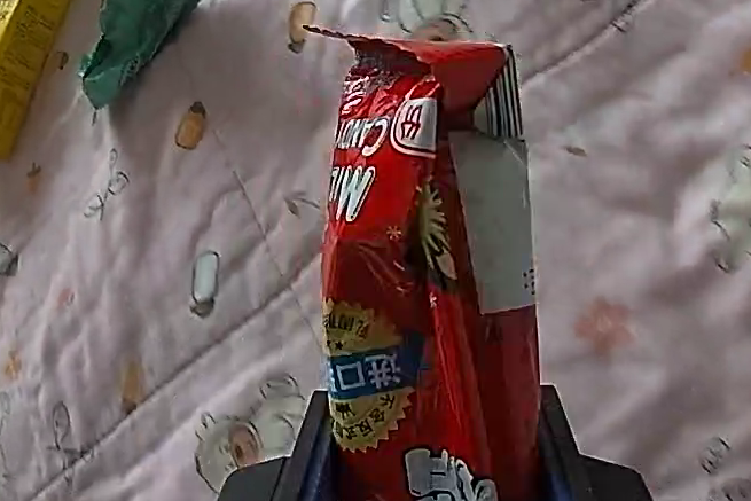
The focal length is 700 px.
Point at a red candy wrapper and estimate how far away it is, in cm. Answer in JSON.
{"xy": [420, 268], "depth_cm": 9.6}
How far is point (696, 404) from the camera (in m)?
0.204
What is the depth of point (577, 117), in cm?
24.1
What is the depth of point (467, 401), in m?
0.094
